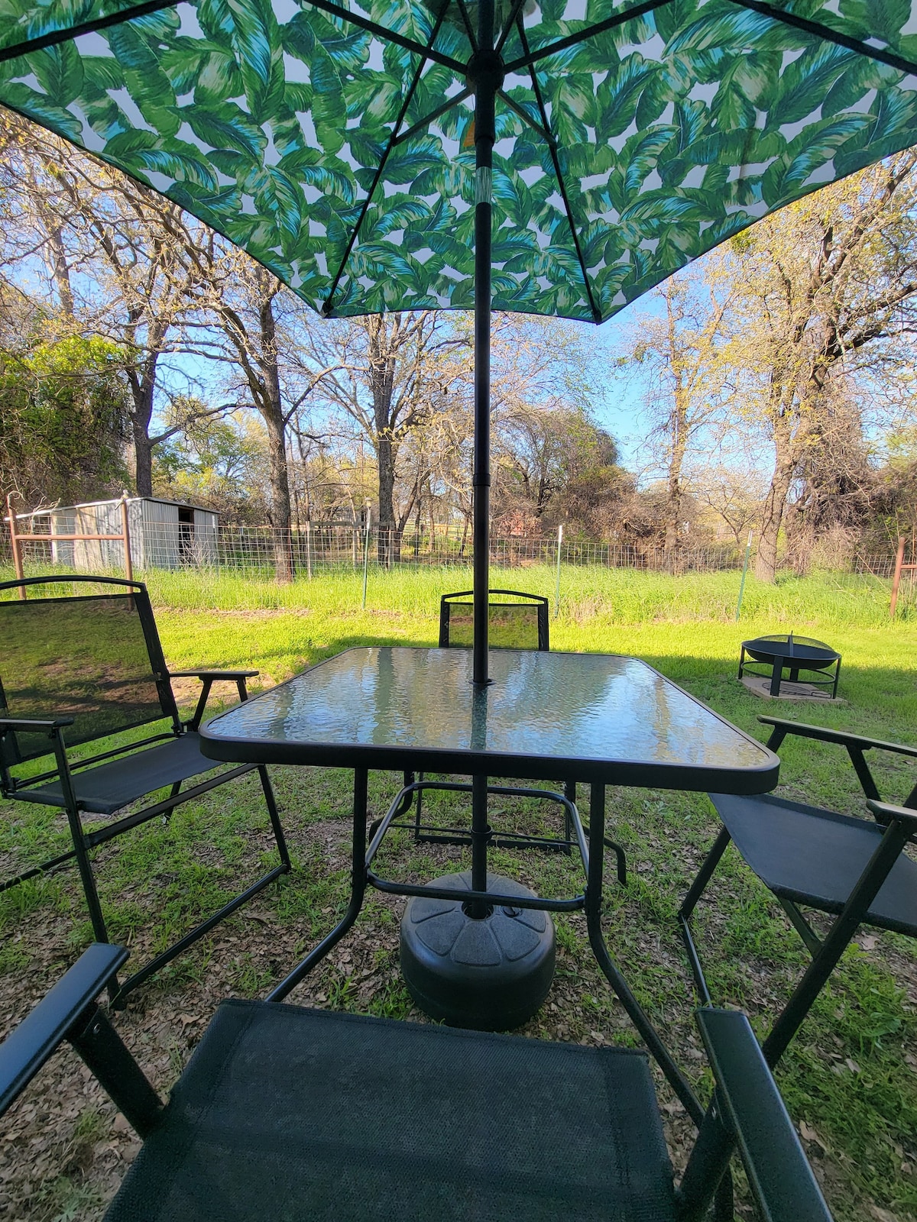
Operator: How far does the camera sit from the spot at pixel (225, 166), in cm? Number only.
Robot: 133.3
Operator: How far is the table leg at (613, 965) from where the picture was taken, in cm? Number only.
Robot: 108.9
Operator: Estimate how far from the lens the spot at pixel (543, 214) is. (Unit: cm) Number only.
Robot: 152.1
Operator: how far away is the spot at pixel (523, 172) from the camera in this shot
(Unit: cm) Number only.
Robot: 145.9
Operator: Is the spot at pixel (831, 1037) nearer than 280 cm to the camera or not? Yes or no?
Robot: yes
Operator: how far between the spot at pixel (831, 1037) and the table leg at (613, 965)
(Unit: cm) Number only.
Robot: 54.1
